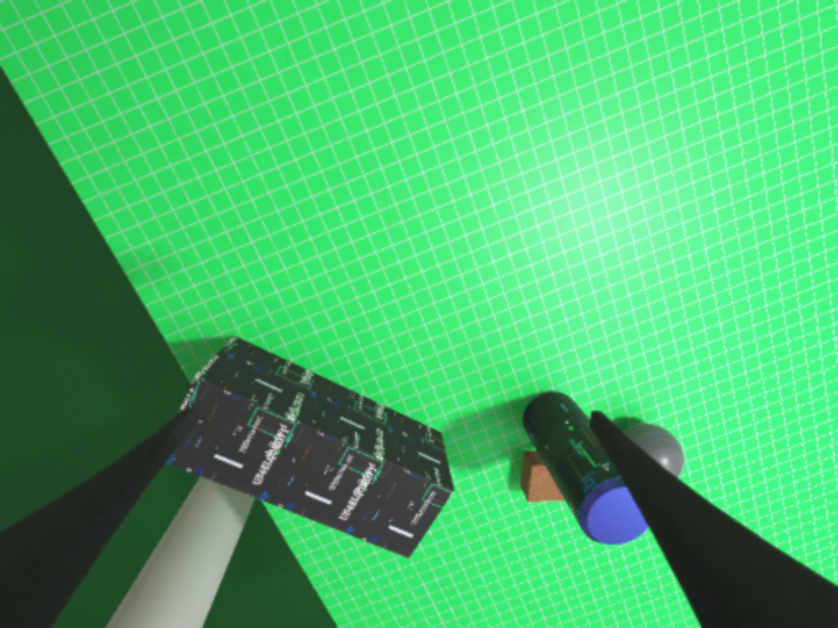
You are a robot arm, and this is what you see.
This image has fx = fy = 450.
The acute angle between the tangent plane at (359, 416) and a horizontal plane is 90 deg.
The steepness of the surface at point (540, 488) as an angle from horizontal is 0 deg.
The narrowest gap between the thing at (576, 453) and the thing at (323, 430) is 3.0 in.
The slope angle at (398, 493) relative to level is 0 deg.
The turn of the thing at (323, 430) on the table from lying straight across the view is 29 deg.
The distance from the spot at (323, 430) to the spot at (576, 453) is 7.2 in.
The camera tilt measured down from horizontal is 73 deg.
